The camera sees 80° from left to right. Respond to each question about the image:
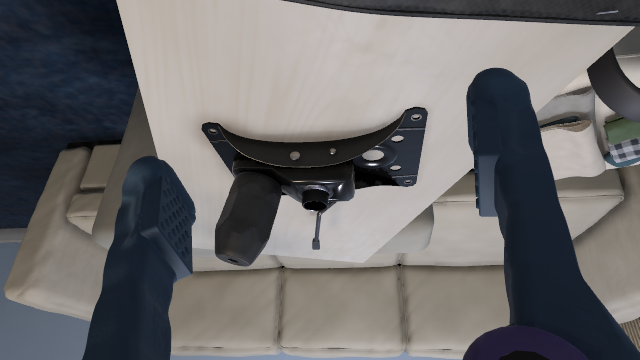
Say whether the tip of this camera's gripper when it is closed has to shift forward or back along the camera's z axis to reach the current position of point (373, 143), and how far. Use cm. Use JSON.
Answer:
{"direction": "forward", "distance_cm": 32.8}

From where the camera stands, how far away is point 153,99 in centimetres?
42.6

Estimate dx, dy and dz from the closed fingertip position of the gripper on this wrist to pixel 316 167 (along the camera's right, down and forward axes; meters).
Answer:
(-0.003, -0.005, 0.345)

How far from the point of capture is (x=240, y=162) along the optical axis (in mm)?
499

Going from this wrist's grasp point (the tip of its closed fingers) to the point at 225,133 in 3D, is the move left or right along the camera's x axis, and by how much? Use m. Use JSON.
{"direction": "left", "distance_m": 0.115}

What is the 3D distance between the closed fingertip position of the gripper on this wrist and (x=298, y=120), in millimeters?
325

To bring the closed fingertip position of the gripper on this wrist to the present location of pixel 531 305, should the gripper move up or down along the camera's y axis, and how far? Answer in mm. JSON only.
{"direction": "down", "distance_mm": 31}

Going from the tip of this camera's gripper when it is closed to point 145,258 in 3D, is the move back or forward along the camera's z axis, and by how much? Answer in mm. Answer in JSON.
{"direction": "back", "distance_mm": 34}

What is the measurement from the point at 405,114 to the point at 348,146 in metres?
0.082

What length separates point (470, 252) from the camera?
1.624 metres

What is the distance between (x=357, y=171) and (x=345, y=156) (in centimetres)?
8.4

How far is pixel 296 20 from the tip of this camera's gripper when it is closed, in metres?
0.234

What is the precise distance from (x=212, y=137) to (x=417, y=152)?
26.5cm

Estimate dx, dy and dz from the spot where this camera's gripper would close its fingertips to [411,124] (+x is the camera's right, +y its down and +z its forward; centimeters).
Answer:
(10.9, -5.4, 31.7)

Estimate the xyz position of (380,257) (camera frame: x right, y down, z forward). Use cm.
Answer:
(27.4, 35.1, 173.7)

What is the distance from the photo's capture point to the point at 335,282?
186.2cm

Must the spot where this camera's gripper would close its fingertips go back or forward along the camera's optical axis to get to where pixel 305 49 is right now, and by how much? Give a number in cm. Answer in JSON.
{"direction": "forward", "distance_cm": 22.4}

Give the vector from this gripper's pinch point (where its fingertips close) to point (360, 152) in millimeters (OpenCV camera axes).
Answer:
(50, -22, 332)

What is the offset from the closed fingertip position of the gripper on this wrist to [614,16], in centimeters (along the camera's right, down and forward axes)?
(19.1, -9.4, 11.2)

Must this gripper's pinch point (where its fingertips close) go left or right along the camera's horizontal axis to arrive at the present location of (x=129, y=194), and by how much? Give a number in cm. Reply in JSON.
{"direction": "left", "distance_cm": 6.0}
